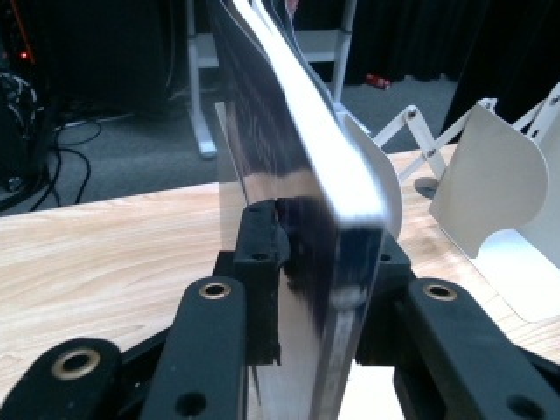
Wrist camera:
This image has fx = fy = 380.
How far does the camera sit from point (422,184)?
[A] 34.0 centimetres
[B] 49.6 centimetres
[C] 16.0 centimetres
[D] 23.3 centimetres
B
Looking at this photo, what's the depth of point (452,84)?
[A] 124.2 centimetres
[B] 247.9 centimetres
B
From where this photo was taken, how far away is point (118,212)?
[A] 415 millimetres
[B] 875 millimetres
A
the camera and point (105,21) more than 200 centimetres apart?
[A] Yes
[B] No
B
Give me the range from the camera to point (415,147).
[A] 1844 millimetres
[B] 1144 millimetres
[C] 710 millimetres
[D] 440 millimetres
A
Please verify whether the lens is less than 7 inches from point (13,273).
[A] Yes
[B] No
B
